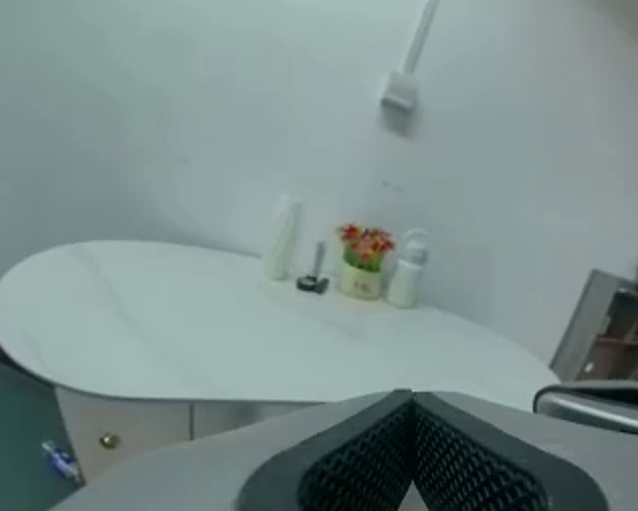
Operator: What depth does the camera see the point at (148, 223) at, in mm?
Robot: ~868 millimetres
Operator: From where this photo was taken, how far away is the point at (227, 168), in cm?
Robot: ~83.2 centimetres
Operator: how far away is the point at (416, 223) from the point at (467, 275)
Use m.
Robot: ~0.258 metres
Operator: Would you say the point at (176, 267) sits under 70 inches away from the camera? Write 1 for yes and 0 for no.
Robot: 1
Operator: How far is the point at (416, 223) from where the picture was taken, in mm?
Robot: ~869 millimetres
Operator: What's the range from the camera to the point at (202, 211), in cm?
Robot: ~86.1 centimetres
